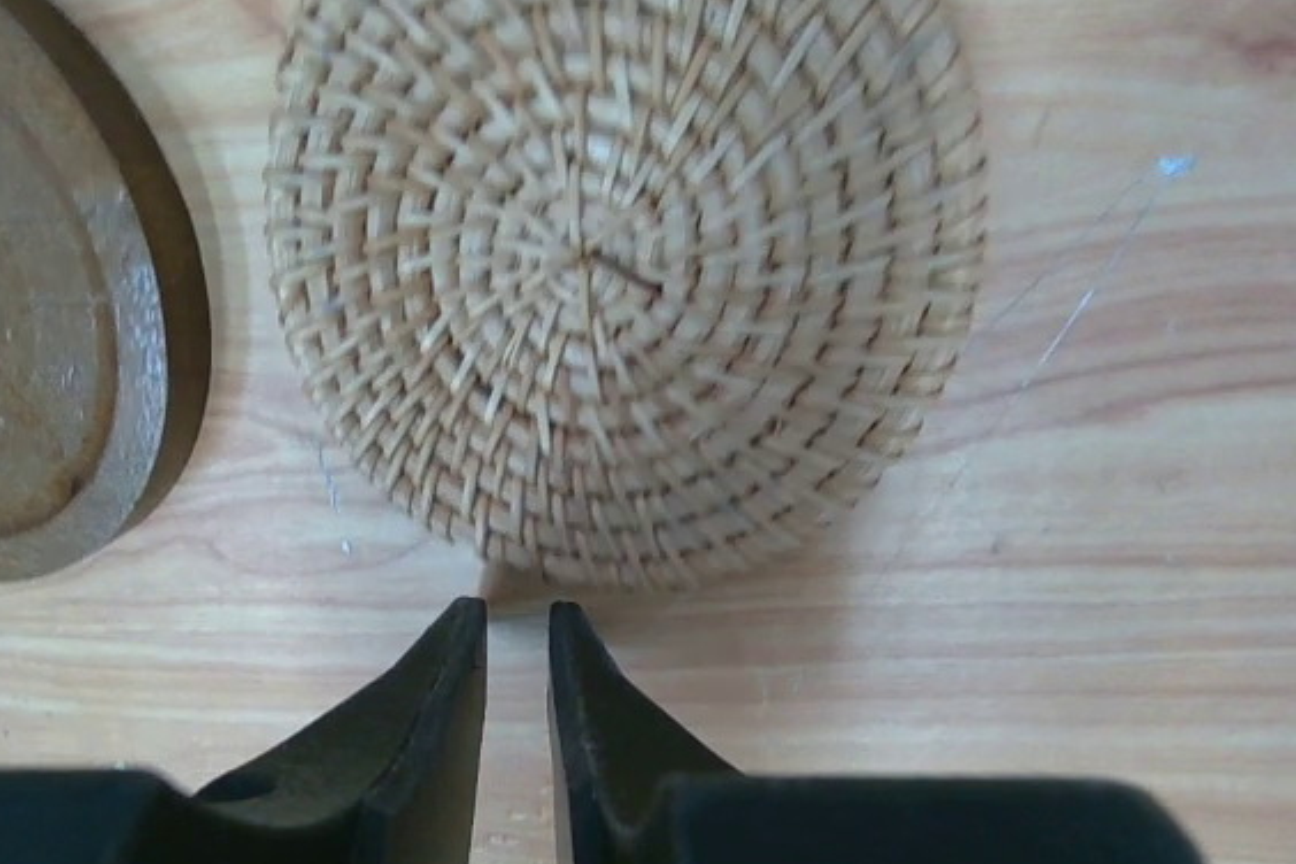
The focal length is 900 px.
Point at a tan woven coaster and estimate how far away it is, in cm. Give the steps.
Location: (630, 230)
Edges: (276, 274), (975, 274)
Span in the image = 975 − 276 = 699 px
True span ≈ 9.8 cm
Depth = focal length × true span / span in the image = 900 × 9.8 / 699 = 12.6 cm
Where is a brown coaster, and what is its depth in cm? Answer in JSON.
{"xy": [17, 299], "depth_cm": 14.1}
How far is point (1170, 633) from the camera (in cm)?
12.6
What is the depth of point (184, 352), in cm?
14.0
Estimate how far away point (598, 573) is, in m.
0.141
